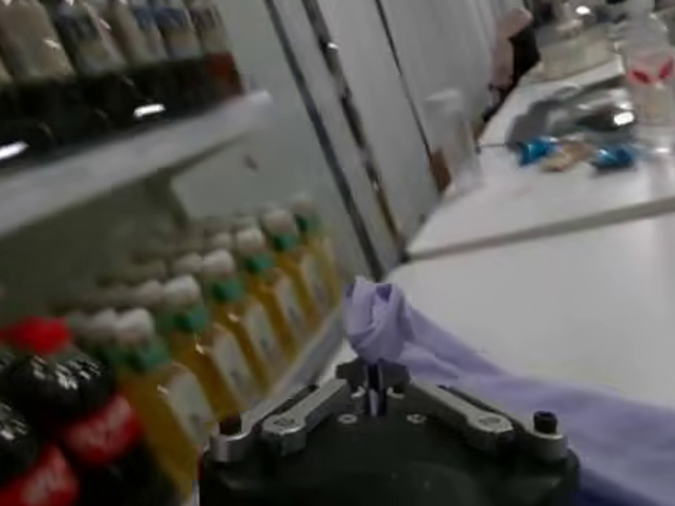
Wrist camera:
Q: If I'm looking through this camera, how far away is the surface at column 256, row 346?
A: About 60.1 cm.
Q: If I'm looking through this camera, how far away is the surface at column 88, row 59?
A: About 54.0 cm.
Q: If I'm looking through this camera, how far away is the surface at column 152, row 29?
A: About 61.4 cm.
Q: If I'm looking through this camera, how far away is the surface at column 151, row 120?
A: About 61.2 cm.
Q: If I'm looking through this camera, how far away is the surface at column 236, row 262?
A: About 67.2 cm.
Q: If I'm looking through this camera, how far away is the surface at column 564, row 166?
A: About 82.2 cm.
